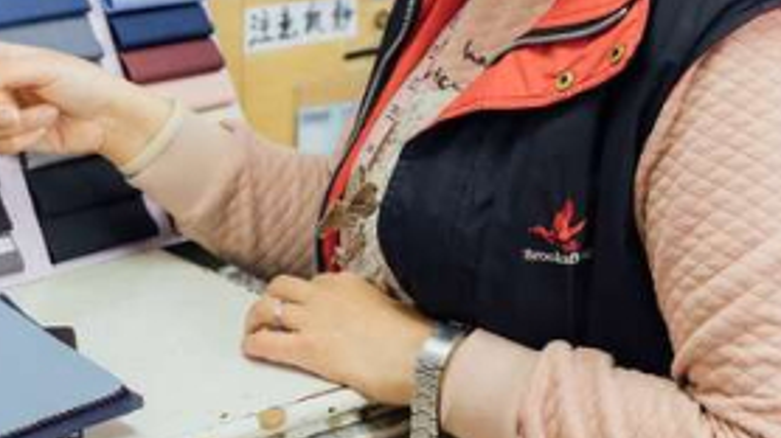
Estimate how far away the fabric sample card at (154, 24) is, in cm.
164.0
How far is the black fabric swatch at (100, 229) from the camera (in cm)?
155.3
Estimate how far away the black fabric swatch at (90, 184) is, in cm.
155.8
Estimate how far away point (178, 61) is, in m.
1.630
